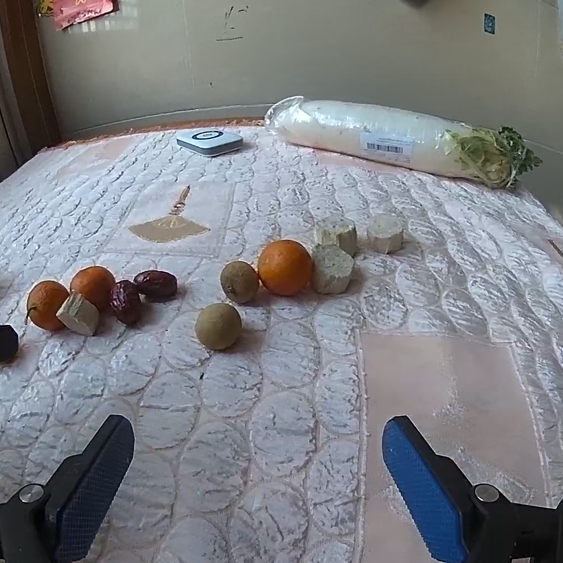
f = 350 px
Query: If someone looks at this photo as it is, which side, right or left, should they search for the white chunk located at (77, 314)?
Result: Left
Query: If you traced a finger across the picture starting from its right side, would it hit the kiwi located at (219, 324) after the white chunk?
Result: No
